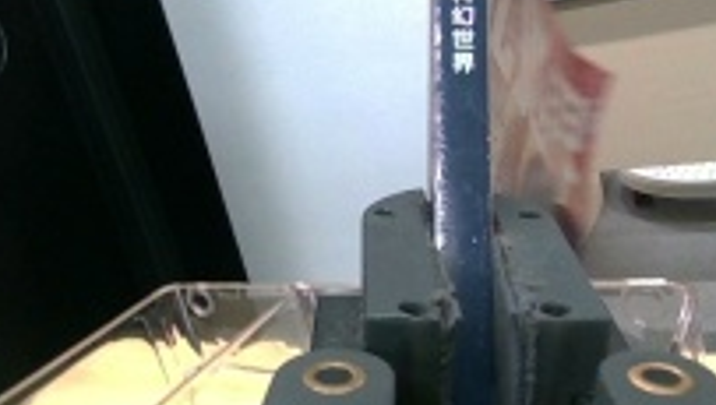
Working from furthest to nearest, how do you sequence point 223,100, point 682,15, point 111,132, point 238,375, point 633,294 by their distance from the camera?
point 223,100 > point 111,132 > point 682,15 > point 238,375 > point 633,294

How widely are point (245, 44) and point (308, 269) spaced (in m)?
0.579

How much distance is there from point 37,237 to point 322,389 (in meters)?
1.679

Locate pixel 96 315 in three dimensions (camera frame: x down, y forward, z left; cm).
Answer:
(25.3, 172.8, 58.3)

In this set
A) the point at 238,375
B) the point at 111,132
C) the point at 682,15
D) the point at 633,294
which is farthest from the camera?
the point at 111,132

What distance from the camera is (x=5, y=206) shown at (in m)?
1.558

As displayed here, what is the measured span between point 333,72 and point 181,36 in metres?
0.390

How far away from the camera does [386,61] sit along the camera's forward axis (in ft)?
5.337

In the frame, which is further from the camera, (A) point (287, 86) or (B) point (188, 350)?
(A) point (287, 86)

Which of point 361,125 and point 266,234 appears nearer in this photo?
point 361,125

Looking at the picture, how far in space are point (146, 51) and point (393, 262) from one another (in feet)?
5.320

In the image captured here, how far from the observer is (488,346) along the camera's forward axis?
89mm

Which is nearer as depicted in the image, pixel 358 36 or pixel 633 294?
pixel 633 294

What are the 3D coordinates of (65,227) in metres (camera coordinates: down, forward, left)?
(0.053, 1.649, 0.623)

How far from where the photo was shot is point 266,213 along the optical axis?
1917 millimetres

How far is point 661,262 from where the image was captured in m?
1.773

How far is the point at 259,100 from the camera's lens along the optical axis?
1.790 m

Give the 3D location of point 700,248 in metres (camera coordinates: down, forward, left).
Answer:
(0.108, 1.780, -0.809)

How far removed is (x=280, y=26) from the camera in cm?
169.1

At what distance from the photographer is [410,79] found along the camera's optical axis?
1621 millimetres

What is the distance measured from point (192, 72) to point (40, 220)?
489 millimetres

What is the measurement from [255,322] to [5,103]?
4.564 ft

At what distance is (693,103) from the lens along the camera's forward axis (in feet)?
4.555
